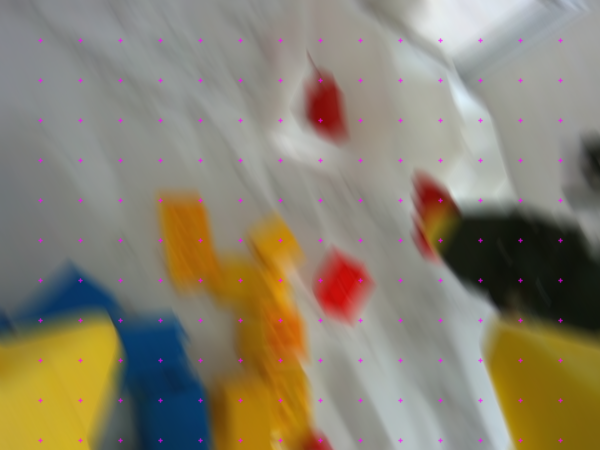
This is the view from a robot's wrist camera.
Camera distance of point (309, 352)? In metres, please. Approx. 0.305m
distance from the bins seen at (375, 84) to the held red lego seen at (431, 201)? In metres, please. Approx. 0.170m
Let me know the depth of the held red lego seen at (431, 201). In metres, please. Approx. 0.294m
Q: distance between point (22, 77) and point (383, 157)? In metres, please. Approx. 0.302m
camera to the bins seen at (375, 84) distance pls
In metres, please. Approx. 0.397m
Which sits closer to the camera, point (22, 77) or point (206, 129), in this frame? Point (22, 77)
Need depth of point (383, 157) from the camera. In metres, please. Approx. 0.374m
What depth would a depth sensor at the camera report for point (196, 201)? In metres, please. Approx. 0.272m
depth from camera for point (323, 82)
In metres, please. Approx. 0.392m
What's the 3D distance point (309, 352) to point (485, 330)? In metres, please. Approx. 0.301m
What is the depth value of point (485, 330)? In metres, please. Approx. 0.484m
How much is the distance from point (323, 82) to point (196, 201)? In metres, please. Approx. 0.207m
